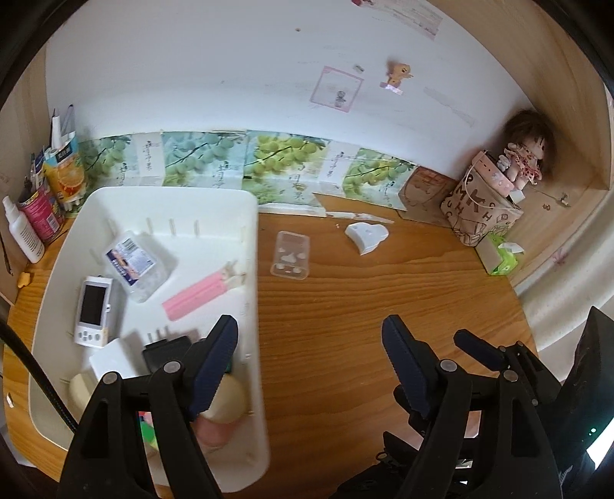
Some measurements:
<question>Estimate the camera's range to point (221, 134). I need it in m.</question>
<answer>0.342 m</answer>
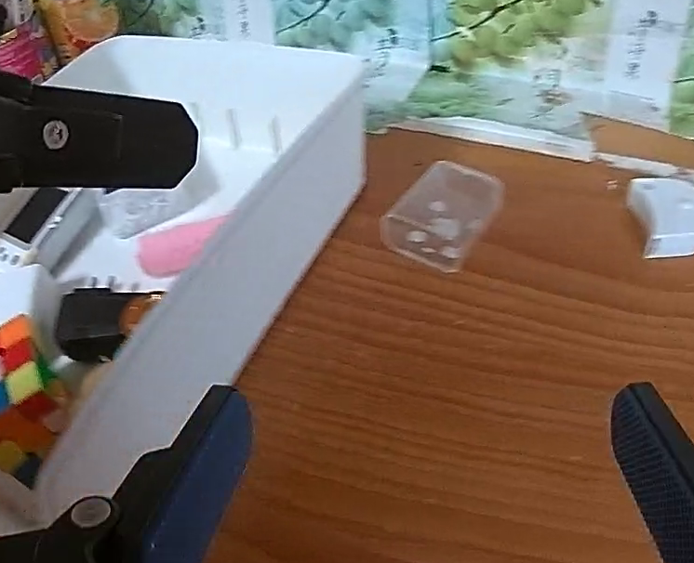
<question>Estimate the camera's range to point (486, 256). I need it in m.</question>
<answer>0.328 m</answer>
